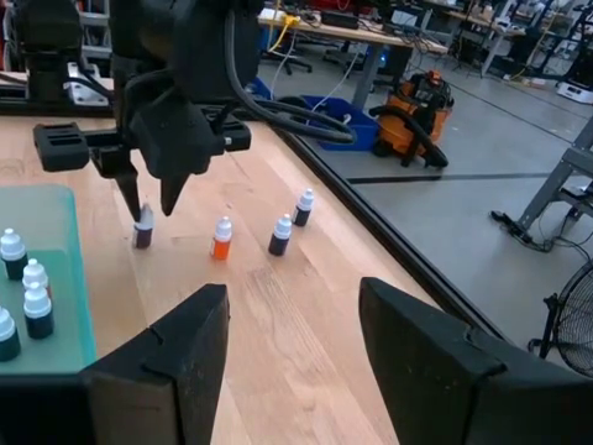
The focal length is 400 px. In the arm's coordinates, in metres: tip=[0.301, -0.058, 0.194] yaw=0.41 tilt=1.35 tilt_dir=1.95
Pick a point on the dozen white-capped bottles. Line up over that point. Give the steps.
Dozen white-capped bottles: at (1, 329)
Going straight down, the gripper lands: below the image
Gap right in the image ~ -0.159 m
Gap up in the image ~ 0.103 m
Image right, in the arm's axes = (cos(yaw), sin(yaw)) = (cos(0.41), sin(0.41)) = (0.917, 0.399)
Image up, in the arm's axes = (-sin(yaw), cos(yaw)) = (-0.399, 0.917)
Move = gap right * image right + gap up * image up = -0.159 * (0.917, 0.399) + 0.103 * (-0.399, 0.917) = (-0.187, 0.031) m
Target = tip + move = (0.301, -0.058) + (-0.187, 0.031) = (0.114, -0.027) m
Distance to move = sqrt((-0.187)**2 + 0.031**2) = 0.190 m
Lined up to begin with (within 0.02 m)? 0.190 >= 0.02, so no
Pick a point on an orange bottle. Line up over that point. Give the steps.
Orange bottle: at (220, 239)
Going straight down, the gripper lands: below the image
Gap right in the image ~ -0.021 m
Gap up in the image ~ 0.248 m
Image right, in the arm's axes = (cos(yaw), sin(yaw)) = (cos(0.41), sin(0.41)) = (0.917, 0.399)
Image up, in the arm's axes = (-sin(yaw), cos(yaw)) = (-0.399, 0.917)
Move = gap right * image right + gap up * image up = -0.021 * (0.917, 0.399) + 0.248 * (-0.399, 0.917) = (-0.118, 0.219) m
Target = tip + move = (0.301, -0.058) + (-0.118, 0.219) = (0.183, 0.161) m
Distance to move = sqrt((-0.118)**2 + 0.219**2) = 0.249 m
Lined up to begin with (within 0.02 m)? 0.249 >= 0.02, so no
